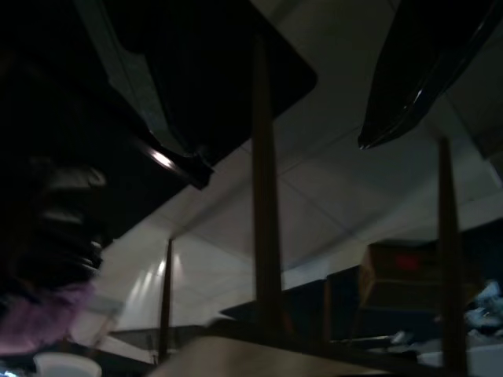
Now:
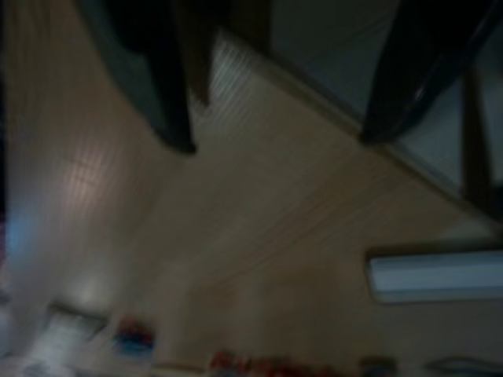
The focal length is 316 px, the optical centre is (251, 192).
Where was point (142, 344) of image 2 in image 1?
out of view
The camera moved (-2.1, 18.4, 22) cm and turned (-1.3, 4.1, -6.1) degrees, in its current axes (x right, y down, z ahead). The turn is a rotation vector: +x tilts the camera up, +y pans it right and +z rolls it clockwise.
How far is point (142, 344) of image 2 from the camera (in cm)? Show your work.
In image 1: out of view, so can't triangulate
Estimated depth ~ 43.7 cm
